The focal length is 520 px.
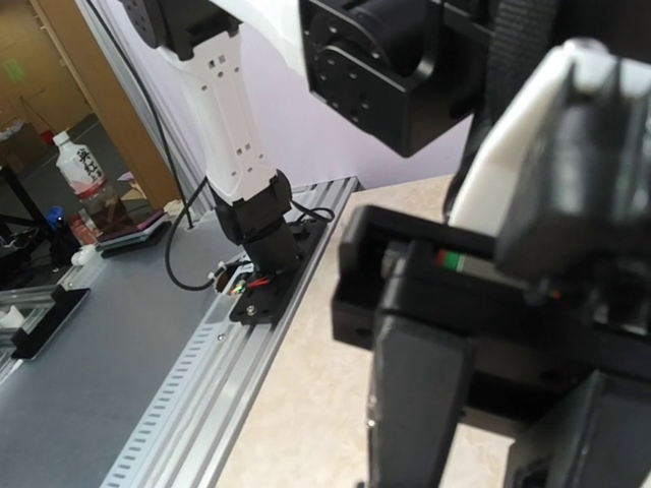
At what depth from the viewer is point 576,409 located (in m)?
0.099

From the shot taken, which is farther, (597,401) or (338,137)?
(338,137)

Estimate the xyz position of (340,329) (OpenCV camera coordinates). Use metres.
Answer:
(0.006, 0.024, 0.144)

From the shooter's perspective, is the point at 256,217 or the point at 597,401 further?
the point at 256,217

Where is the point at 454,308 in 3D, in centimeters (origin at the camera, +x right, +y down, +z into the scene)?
(2.8, 1.4, 10.8)

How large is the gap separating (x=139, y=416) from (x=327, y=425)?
0.228 m

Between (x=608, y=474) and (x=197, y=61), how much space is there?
40.7 centimetres

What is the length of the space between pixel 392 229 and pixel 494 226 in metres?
0.024

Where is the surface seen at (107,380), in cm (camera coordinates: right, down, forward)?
(-26.8, 17.1, 61.3)

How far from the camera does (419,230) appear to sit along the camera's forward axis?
0.119 meters

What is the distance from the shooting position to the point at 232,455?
1.463 feet

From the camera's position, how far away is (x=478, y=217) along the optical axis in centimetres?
11.6

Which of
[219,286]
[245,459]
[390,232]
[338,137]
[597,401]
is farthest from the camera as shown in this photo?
[338,137]

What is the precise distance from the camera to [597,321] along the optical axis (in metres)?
0.106

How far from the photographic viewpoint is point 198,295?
0.697m

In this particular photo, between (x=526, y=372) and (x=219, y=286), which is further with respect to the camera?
(x=219, y=286)

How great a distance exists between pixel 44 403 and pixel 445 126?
646 millimetres

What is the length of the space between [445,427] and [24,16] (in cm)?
620.2

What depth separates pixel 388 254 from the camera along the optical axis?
0.124 m

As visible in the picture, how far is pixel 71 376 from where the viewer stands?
2.141 feet

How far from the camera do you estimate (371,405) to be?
0.110 m

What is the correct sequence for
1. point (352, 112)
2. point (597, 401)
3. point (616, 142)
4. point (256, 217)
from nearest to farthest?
point (616, 142) → point (597, 401) → point (352, 112) → point (256, 217)

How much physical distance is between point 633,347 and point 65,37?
5.938 feet
